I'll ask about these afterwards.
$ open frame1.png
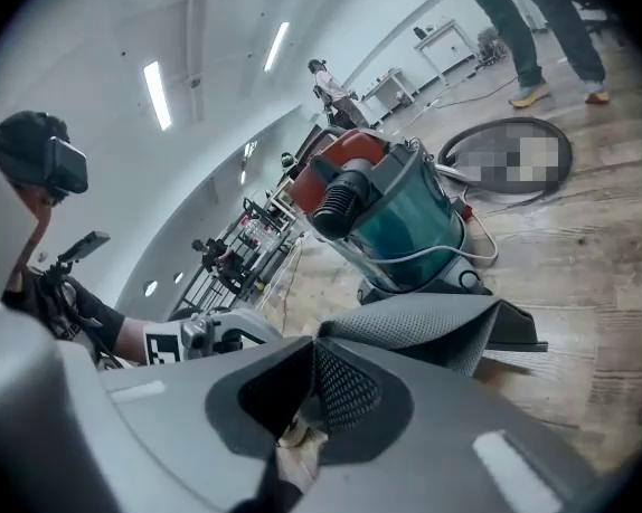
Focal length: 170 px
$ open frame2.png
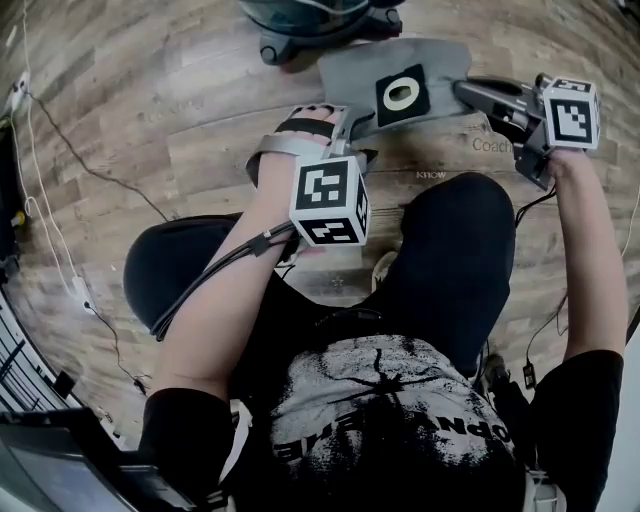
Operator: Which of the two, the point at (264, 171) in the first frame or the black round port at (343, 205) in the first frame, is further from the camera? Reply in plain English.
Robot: The point at (264, 171) in the first frame is further.
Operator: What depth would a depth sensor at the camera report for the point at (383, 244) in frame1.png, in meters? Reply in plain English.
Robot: I'd say 0.30 meters.
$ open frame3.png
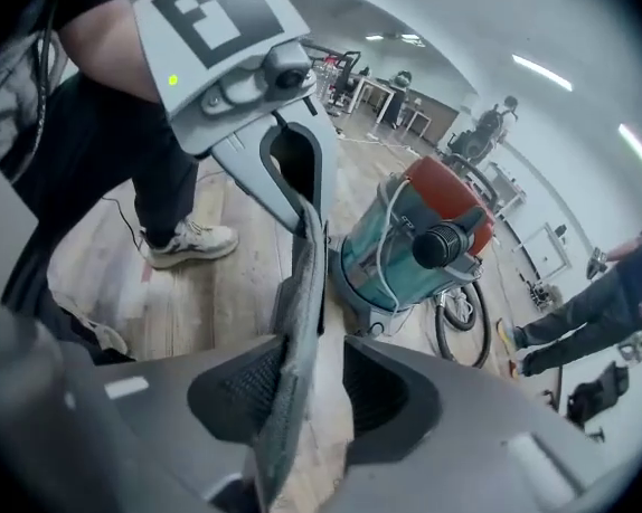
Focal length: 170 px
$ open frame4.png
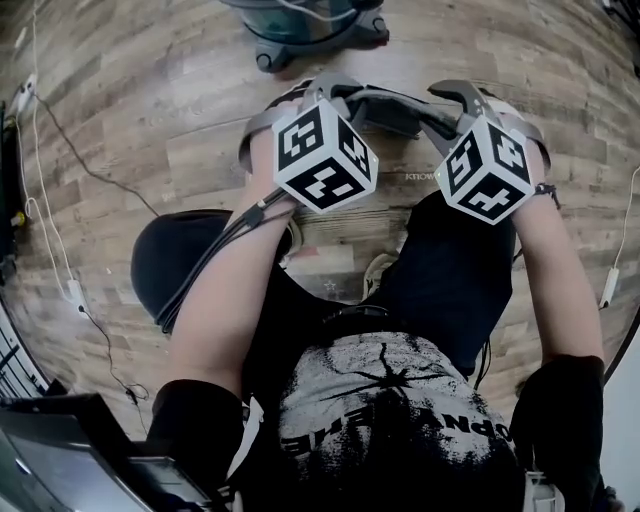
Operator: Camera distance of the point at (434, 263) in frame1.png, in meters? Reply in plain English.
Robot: I'd say 0.32 meters.
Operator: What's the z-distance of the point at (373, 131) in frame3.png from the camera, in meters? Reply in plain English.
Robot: Close to 2.17 meters.
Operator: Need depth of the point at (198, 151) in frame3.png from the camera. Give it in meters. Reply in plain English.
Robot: Around 0.08 meters.
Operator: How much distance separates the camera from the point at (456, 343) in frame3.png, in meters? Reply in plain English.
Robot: 0.59 meters or so.
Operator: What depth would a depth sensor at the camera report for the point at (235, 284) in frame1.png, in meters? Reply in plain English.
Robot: Approximately 2.28 meters.
